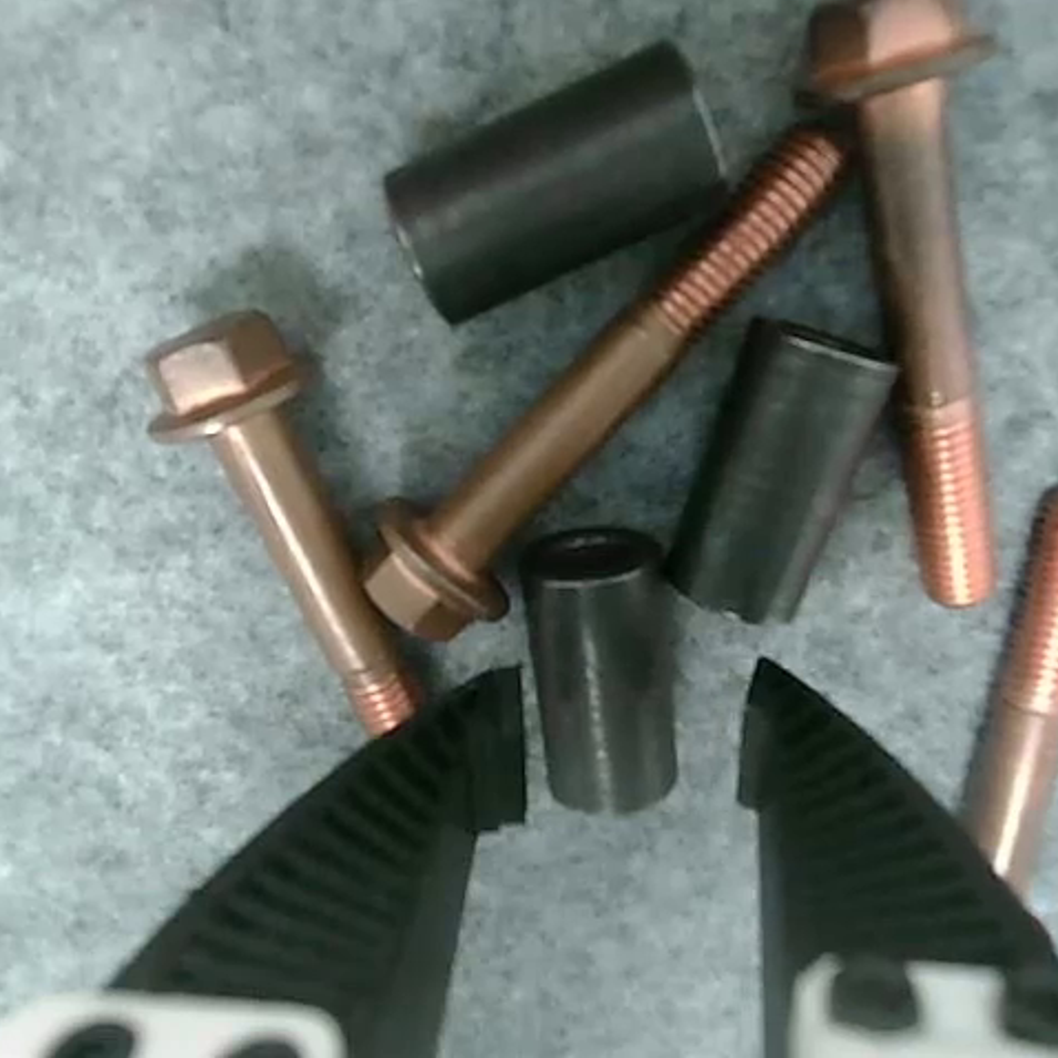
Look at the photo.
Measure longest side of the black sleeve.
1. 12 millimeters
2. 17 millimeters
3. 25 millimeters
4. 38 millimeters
4

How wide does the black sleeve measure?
19 millimeters

